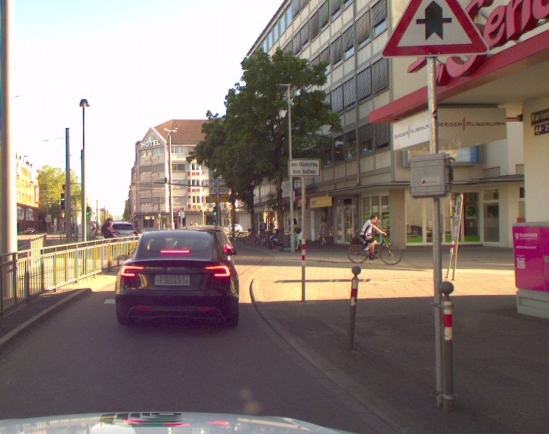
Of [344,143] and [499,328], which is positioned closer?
[499,328]

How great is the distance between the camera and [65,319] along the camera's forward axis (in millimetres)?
7426

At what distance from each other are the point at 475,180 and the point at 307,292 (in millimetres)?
17824

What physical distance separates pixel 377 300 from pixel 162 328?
4.69 meters

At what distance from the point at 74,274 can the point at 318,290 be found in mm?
5438

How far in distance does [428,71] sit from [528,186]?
5371mm

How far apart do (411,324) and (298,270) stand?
8310mm

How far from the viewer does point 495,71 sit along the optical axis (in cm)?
748

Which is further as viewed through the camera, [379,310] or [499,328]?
[379,310]

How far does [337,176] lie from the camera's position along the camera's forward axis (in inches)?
1364

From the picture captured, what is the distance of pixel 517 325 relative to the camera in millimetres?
7885

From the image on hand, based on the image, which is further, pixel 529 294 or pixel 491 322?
pixel 529 294

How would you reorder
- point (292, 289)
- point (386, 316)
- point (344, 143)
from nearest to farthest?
point (386, 316), point (292, 289), point (344, 143)

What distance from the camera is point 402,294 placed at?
11.1 meters

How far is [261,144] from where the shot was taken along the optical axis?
29.4 meters

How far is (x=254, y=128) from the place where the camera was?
2838 cm

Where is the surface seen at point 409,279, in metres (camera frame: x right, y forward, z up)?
(3.13, 14.19, -1.56)

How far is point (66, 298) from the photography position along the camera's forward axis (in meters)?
8.81

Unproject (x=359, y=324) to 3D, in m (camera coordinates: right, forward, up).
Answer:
(1.07, 7.76, -1.51)

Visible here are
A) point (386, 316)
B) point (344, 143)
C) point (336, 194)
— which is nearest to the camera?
point (386, 316)

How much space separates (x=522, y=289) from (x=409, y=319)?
6.21ft

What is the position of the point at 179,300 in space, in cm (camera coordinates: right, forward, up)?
(-134, 680, -113)

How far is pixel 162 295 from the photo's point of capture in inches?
266
